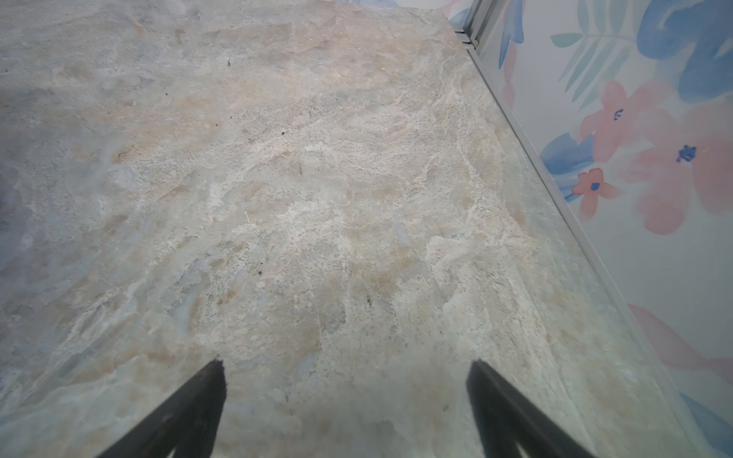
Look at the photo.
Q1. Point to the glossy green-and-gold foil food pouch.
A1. not in the image

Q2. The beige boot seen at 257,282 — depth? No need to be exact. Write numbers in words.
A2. not in this picture

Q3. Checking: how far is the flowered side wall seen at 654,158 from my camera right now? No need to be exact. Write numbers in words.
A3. nine inches

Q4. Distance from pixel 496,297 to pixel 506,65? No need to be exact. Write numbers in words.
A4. fourteen inches

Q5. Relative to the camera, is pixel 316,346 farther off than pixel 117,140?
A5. no

